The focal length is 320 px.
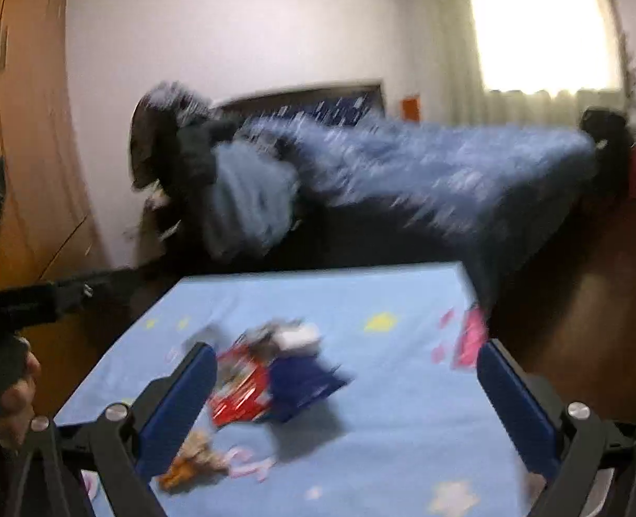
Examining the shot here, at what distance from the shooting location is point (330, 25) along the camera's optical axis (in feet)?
8.105

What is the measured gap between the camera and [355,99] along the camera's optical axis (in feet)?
8.337

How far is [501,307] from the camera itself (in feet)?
3.582

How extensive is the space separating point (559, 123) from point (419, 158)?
234.7cm

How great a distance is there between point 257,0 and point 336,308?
9.266ft

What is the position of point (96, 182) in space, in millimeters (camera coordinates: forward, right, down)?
(1857, -1601, -525)

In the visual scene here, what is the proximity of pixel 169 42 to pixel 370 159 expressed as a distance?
1994 millimetres

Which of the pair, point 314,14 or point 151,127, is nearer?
point 151,127

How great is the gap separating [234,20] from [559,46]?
2894 mm

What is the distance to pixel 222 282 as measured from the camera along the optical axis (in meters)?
0.630

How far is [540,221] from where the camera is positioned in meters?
0.985

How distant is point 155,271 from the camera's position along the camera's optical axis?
2220mm

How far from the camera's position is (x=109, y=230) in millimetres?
1989

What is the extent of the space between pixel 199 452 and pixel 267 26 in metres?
2.904

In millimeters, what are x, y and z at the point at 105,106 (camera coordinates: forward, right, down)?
(1745, -1560, -1062)

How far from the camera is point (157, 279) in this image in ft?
6.981

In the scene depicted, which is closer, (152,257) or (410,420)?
(410,420)

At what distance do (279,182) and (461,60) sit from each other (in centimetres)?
298.9

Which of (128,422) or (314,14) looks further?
(314,14)

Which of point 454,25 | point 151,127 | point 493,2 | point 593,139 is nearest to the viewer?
point 151,127

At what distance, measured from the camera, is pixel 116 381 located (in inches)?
15.13

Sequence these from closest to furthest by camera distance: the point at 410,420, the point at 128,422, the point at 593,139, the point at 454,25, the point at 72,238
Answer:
1. the point at 128,422
2. the point at 410,420
3. the point at 72,238
4. the point at 593,139
5. the point at 454,25

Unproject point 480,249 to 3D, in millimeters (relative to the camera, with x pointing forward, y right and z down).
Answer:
(656, 364, -20)
